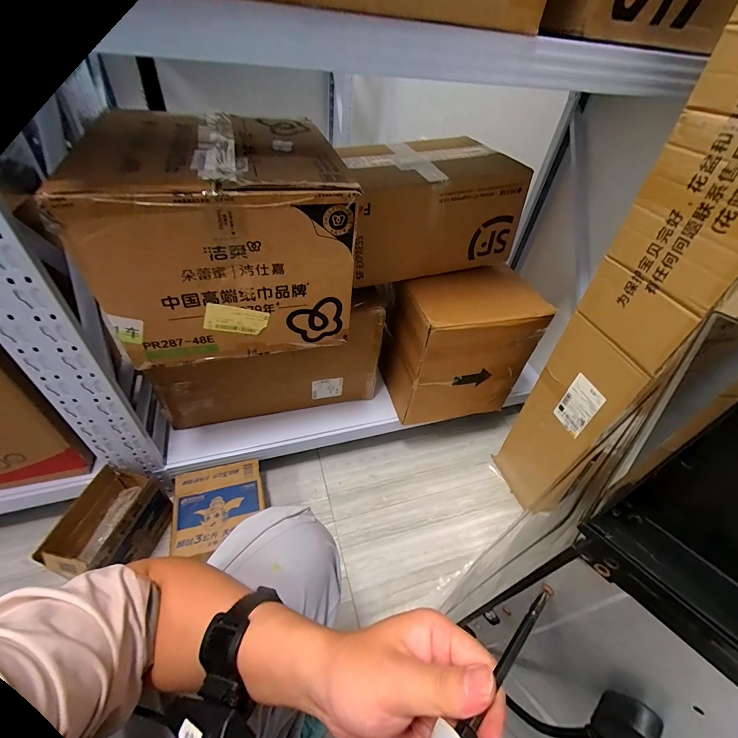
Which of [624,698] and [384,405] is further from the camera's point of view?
[384,405]

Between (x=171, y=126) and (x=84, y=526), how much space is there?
815 mm

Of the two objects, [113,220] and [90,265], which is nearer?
[113,220]

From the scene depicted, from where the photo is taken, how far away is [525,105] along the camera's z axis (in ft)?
5.031

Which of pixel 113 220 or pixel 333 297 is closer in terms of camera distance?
pixel 113 220

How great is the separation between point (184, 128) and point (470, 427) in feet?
3.492

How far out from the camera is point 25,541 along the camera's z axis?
2.743 ft

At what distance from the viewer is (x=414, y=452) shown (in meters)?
1.064

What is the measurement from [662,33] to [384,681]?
0.846 meters

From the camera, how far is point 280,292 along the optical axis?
0.582m

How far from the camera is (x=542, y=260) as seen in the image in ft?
3.764

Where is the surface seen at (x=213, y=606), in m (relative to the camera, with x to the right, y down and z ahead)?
(-0.132, 0.202, 0.296)

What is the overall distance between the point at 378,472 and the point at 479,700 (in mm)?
839

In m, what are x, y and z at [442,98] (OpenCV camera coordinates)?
(0.331, -1.222, 1.573)

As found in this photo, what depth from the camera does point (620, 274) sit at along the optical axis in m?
0.602

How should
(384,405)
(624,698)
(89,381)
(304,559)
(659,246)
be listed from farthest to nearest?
(384,405), (89,381), (659,246), (304,559), (624,698)

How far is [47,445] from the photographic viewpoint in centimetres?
71.7

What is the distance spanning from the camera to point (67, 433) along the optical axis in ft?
2.339

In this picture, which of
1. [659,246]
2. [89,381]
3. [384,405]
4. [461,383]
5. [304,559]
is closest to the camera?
[304,559]

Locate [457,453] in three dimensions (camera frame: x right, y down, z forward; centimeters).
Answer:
(27.5, 26.3, 108.3)

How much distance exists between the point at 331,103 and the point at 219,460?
2.147 m

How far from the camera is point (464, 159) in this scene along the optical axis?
0.749 metres

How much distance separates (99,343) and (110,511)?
386mm
